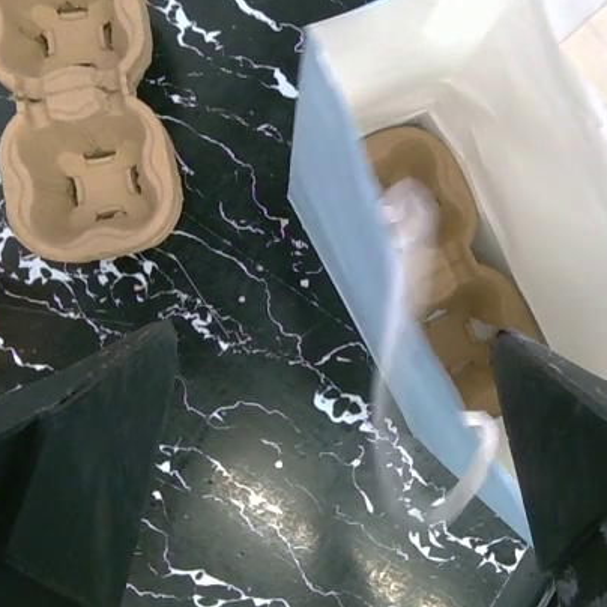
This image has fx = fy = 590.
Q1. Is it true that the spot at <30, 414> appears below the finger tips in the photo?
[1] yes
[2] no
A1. 1

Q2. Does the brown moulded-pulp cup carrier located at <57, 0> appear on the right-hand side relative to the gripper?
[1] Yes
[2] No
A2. 2

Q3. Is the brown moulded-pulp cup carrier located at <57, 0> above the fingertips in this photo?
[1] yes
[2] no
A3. 1

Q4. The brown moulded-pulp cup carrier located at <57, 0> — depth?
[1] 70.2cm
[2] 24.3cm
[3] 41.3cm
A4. 3

